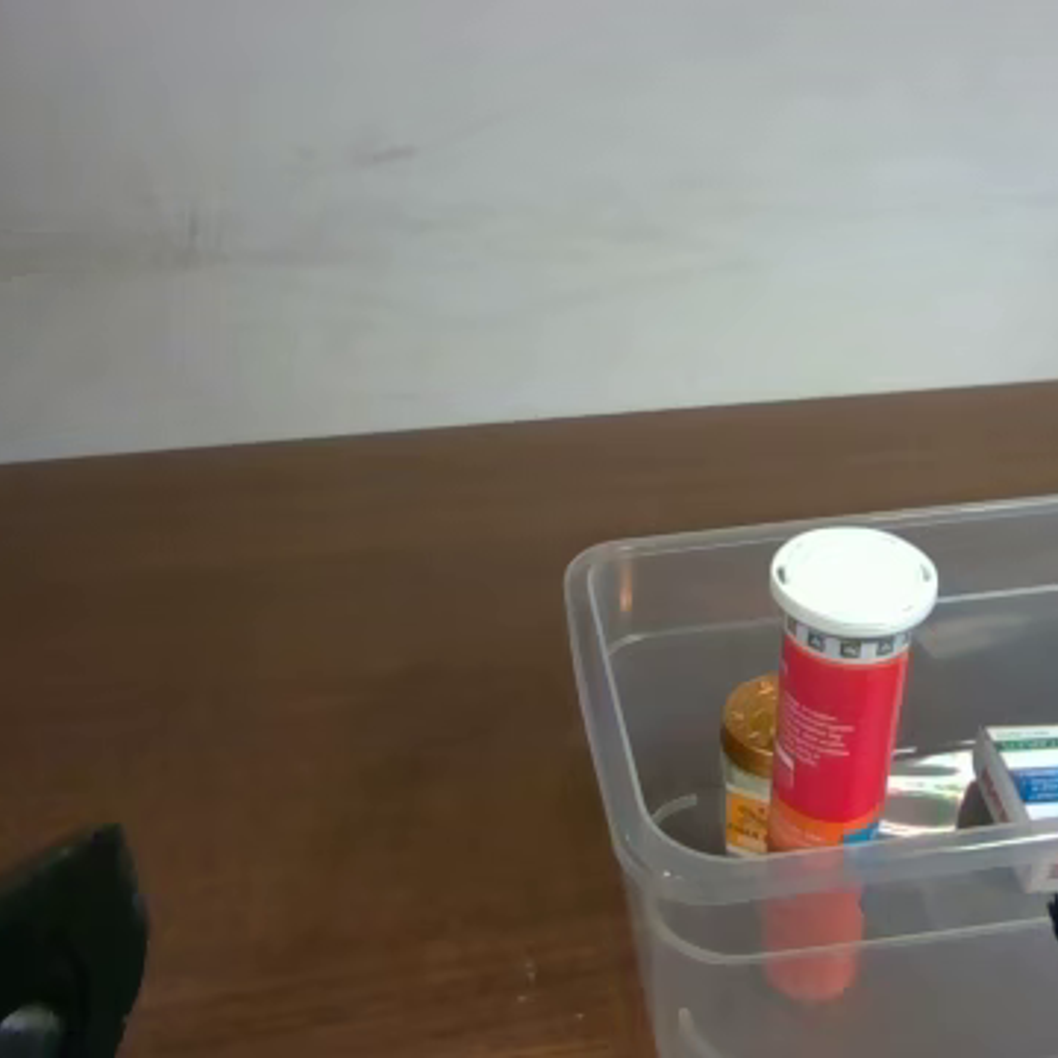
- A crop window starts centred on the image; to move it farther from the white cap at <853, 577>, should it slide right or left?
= left
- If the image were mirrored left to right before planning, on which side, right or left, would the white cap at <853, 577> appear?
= left
